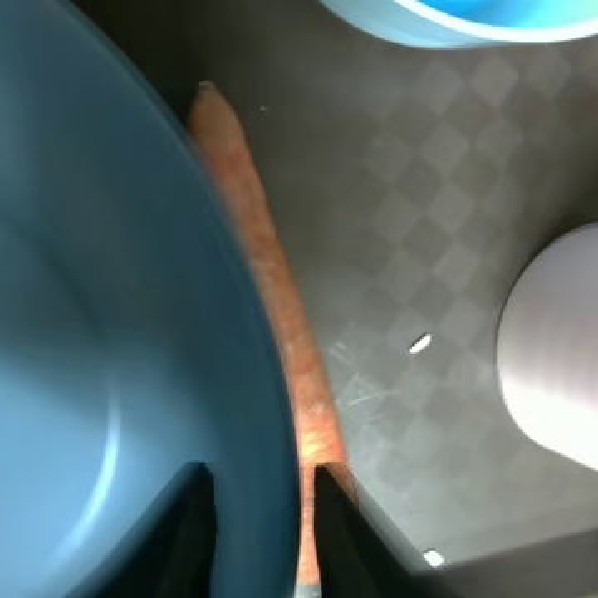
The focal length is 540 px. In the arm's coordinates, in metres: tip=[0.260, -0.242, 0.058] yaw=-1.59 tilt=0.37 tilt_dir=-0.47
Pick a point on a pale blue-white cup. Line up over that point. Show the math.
Pale blue-white cup: pixel (424, 24)
Where the gripper would land: (216, 390)
Offset right in the picture ≈ 0.041 m
Offset up in the picture ≈ 0.091 m
Picture right, in the arm's axes = (cos(yaw), sin(yaw)) = (cos(-1.59), sin(-1.59)) = (-0.019, -1.000)
Picture up, in the arm's axes = (-sin(yaw), cos(yaw)) = (1.000, -0.019)
Move = offset right · picture right + offset up · picture up = 0.041 · (-0.019, -1.000) + 0.091 · (1.000, -0.019) = (0.090, -0.043) m
Goal = tip + move = (0.260, -0.242) + (0.090, -0.043) = (0.350, -0.285) m
Distance to move = √(0.090² + (-0.043)²) = 0.100 m
Lined up to begin with (within 0.02 m)? 0.100 ≥ 0.02, so no
